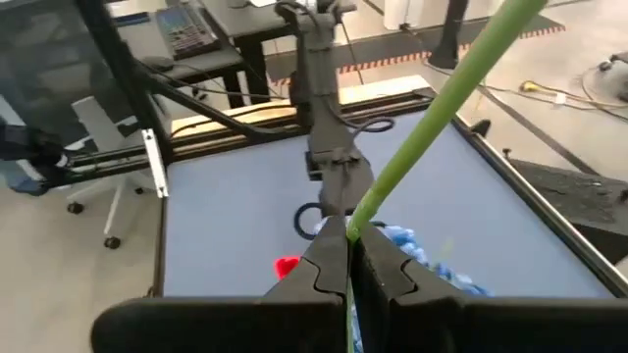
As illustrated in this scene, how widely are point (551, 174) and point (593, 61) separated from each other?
2698 mm

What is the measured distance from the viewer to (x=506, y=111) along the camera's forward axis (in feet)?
7.921

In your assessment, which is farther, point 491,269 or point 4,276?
point 4,276

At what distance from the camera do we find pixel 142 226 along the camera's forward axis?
1.709 metres

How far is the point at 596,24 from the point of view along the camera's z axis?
337.6 centimetres

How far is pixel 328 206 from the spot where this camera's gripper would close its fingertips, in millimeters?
304

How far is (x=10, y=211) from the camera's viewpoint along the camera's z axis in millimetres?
1831

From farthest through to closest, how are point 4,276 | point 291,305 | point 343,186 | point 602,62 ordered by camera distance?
1. point 602,62
2. point 4,276
3. point 343,186
4. point 291,305

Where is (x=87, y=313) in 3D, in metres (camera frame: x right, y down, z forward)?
(-1.028, 0.599, 1.404)

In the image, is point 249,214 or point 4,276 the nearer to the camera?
point 249,214

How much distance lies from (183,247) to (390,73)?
2.553 metres

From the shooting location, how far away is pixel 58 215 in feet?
5.900

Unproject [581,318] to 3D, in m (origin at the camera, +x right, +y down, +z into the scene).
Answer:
(0.029, 0.015, 0.034)

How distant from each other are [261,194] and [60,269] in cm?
149.5

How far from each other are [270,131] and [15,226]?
6.131 feet

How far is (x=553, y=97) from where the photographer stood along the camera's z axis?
2.523 m

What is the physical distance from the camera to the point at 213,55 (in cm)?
105.1

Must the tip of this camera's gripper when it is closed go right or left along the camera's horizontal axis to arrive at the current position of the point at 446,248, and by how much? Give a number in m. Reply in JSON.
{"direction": "right", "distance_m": 0.231}

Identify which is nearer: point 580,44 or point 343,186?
point 343,186

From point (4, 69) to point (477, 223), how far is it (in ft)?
5.080

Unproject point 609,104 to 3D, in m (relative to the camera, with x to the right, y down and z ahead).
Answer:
(2.253, -0.579, 2.429)

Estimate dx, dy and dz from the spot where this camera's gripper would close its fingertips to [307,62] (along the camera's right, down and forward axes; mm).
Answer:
(-25, -185, 343)

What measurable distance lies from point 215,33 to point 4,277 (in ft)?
5.248

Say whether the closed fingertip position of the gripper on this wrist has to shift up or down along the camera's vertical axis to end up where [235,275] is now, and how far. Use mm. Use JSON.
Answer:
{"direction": "down", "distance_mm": 154}

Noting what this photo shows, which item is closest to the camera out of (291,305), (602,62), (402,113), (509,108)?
(291,305)

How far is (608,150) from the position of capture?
2.080 meters

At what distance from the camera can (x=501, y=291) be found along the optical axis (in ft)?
1.742
